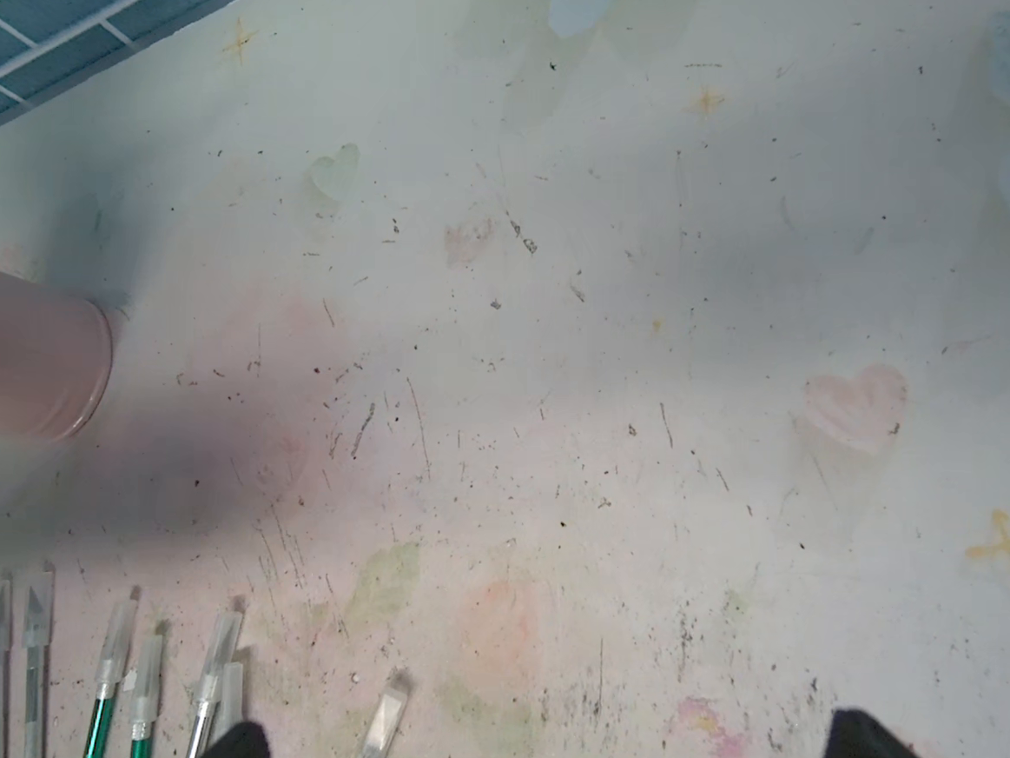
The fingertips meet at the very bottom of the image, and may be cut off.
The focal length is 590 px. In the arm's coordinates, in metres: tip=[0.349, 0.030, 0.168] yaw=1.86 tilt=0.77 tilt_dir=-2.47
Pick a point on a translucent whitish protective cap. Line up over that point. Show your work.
Translucent whitish protective cap: pixel (118, 639)
Going straight down, the gripper lands at: (669, 634)
Error right in the image ≈ -0.300 m
Error up in the image ≈ -0.014 m
Image right, in the arm's axes = (cos(yaw), sin(yaw)) = (cos(1.86), sin(1.86)) = (-0.285, 0.958)
Image up, in the arm's axes = (-sin(yaw), cos(yaw)) = (-0.958, -0.285)
Move = error right × image right + error up × image up = -0.300 × (-0.285, 0.958) + (-0.014) × (-0.958, -0.285) = (0.099, -0.283) m
Goal = tip + move = (0.349, 0.030) + (0.099, -0.283) = (0.448, -0.253) m
Distance to move = √(0.099² + (-0.283)²) = 0.300 m
Lined up before moving (within 0.02 m)? 0.300 ≥ 0.02, so no
